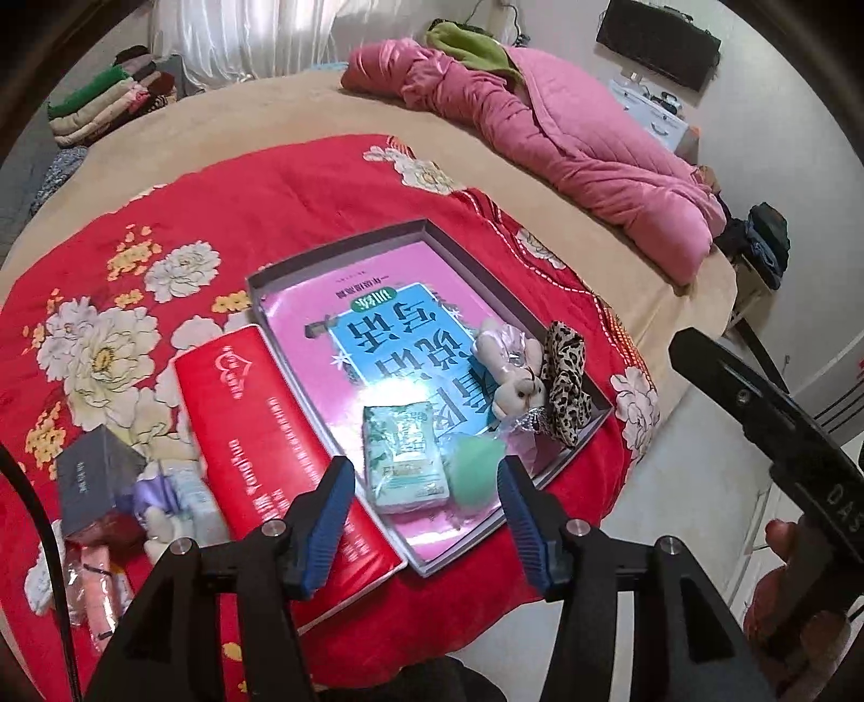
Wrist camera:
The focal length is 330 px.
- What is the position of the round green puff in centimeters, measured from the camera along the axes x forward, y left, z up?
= [22.0, -3.1, -6.8]
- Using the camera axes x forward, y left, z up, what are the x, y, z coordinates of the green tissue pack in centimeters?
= [22.1, 1.6, -5.6]
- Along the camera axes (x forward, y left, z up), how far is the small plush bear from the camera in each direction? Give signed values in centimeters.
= [28.0, -6.7, 0.9]
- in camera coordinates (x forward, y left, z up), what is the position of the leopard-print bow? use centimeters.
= [23.6, -10.2, 0.0]
